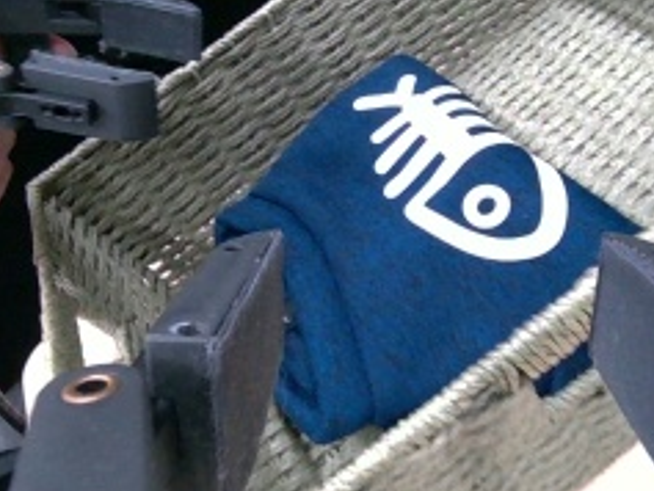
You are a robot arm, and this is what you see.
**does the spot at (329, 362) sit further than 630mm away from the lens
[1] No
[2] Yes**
[1] No

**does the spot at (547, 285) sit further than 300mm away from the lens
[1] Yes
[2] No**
[2] No

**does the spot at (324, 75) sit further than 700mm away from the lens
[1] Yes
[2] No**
[2] No

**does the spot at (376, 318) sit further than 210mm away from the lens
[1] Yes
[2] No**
[1] Yes

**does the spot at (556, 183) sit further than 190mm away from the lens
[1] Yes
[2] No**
[1] Yes

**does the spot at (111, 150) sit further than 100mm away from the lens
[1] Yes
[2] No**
[1] Yes

